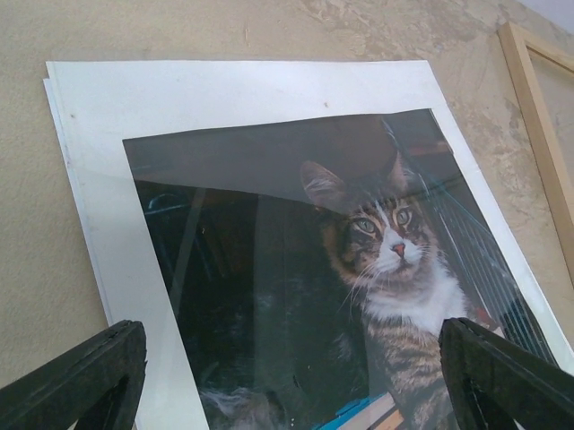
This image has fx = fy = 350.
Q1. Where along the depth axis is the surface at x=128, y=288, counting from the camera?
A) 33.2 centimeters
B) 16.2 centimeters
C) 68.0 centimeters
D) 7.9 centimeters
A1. B

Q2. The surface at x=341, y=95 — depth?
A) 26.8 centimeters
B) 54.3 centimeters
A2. A

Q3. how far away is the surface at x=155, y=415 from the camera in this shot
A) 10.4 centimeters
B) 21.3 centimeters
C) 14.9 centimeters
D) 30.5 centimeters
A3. C

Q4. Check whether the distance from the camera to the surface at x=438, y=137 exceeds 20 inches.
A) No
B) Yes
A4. A

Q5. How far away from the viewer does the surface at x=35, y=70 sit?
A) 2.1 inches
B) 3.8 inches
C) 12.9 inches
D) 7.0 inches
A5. D

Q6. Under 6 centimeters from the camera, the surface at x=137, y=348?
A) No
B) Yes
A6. A

